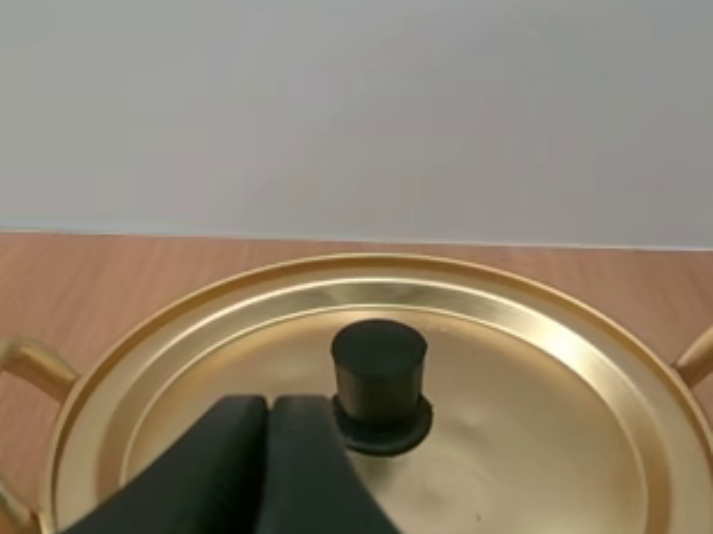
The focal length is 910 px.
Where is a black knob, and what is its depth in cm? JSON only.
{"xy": [384, 414], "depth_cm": 21.6}
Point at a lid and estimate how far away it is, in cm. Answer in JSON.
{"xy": [565, 486], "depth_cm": 21.6}
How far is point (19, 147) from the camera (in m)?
0.430
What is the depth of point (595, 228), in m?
0.445
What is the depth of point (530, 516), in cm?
20.7
